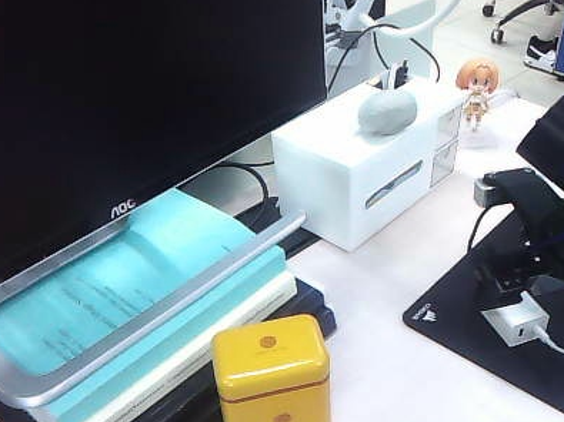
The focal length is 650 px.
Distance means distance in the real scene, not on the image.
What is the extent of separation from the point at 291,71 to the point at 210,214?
0.17 meters

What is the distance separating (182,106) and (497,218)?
44.8cm

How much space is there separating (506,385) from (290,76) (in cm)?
36.5

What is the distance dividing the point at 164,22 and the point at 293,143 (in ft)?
0.88

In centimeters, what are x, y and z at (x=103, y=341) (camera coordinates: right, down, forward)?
(-14.6, 10.8, 54.3)

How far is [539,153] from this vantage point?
0.51 m

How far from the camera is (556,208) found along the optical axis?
1.759 feet

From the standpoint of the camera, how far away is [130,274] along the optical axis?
0.62 meters

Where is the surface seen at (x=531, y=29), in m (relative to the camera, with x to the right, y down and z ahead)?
(1.338, -0.975, 3.462)

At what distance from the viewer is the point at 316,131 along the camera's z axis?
0.77 meters

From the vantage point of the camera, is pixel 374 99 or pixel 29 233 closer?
pixel 29 233

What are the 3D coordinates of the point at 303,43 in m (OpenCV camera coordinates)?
(0.021, -0.161, 0.639)

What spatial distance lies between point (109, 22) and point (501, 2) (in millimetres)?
3691

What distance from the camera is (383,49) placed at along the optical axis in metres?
0.92

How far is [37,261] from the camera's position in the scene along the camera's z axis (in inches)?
20.08

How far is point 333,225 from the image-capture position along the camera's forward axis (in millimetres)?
771

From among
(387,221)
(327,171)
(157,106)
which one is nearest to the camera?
(157,106)

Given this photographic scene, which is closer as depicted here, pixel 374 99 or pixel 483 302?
pixel 483 302

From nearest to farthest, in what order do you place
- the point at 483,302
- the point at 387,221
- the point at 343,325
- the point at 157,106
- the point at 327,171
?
1. the point at 157,106
2. the point at 483,302
3. the point at 343,325
4. the point at 327,171
5. the point at 387,221

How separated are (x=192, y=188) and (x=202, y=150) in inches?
9.09

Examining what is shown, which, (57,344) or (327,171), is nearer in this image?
(57,344)

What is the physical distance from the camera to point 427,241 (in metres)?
0.78

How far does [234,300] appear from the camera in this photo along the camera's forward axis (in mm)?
605
